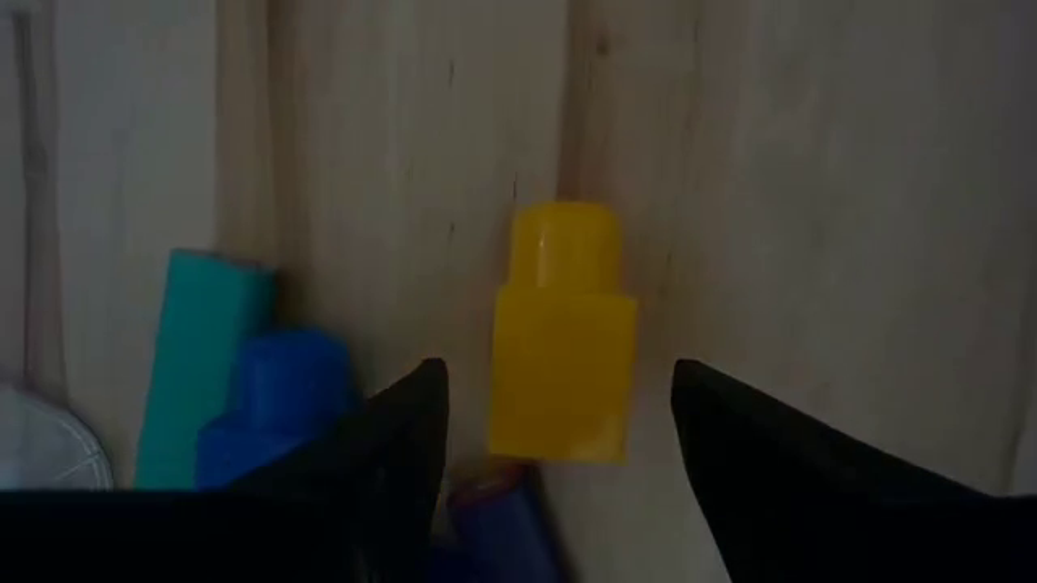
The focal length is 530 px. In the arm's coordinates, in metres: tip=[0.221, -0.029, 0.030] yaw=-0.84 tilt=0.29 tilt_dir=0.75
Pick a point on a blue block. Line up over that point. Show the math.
Blue block: at (290, 397)
Going straight down, the gripper lands at: (567, 378)
Gap right in the picture ≈ -0.065 m
Gap up in the picture ≈ -0.005 m
Picture right, in the arm's axes = (cos(yaw), sin(yaw)) = (cos(-0.84), sin(-0.84)) = (0.667, -0.745)
Picture up, in the arm's axes = (-sin(yaw), cos(yaw)) = (0.745, 0.667)
Move = gap right × picture right + gap up × picture up = -0.065 × (0.667, -0.745) + (-0.005) × (0.745, 0.667) = (-0.047, 0.045) m
New position = tip + move = (0.221, -0.029) + (-0.047, 0.045) = (0.174, 0.016) m
Length of the move = √((-0.047)² + 0.045²) = 0.065 m
Lined up before moving (within 0.02 m)? 0.065 ≥ 0.02, so no
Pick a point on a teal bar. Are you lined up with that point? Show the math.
Teal bar: at (192, 381)
Going straight down, the gripper lands at: (567, 378)
Gap right in the picture ≈ -0.095 m
Gap up in the picture ≈ -0.003 m
Picture right, in the arm's axes = (cos(yaw), sin(yaw)) = (cos(-0.84), sin(-0.84)) = (0.667, -0.745)
Picture up, in the arm's axes = (-sin(yaw), cos(yaw)) = (0.745, 0.667)
Move = gap right × picture right + gap up × picture up = -0.095 × (0.667, -0.745) + (-0.003) × (0.745, 0.667) = (-0.066, 0.069) m
New position = tip + move = (0.221, -0.029) + (-0.066, 0.069) = (0.155, 0.040) m
Length of the move = √((-0.066)² + 0.069²) = 0.095 m
Lined up (within 0.02 m)? 0.095 ≥ 0.02, so no
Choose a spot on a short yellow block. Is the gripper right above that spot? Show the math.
Short yellow block: at (558, 339)
Going straight down, the gripper lands at: (567, 378)
Gap right in the picture ≈ -0.003 m
Gap up in the picture ≈ 0.009 m
Picture right, in the arm's axes = (cos(yaw), sin(yaw)) = (cos(-0.84), sin(-0.84)) = (0.667, -0.745)
Picture up, in the arm's axes = (-sin(yaw), cos(yaw)) = (0.745, 0.667)
Move = gap right × picture right + gap up × picture up = -0.003 × (0.667, -0.745) + 0.009 × (0.745, 0.667) = (0.005, 0.008) m
New position = tip + move = (0.221, -0.029) + (0.005, 0.008) = (0.226, -0.021) m
Length of the move = √(0.005² + 0.008²) = 0.009 m
Lined up (within 0.02 m)? 0.009 < 0.02, so yes
